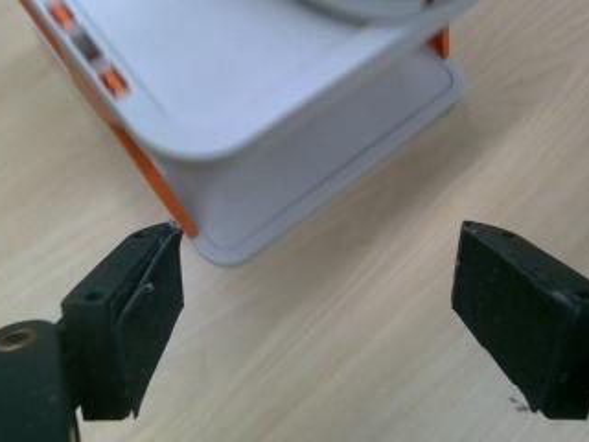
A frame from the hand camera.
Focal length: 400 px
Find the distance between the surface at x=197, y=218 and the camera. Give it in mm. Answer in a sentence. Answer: Measured from the camera, the surface at x=197, y=218 is 261 millimetres away.
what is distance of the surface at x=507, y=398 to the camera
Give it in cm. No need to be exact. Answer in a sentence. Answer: The surface at x=507, y=398 has a depth from the camera of 26 centimetres.
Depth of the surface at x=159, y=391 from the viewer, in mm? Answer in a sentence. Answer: The distance from the camera to the surface at x=159, y=391 is 238 millimetres.
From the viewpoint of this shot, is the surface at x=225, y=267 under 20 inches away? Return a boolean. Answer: True
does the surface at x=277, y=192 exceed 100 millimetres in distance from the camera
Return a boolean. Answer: True
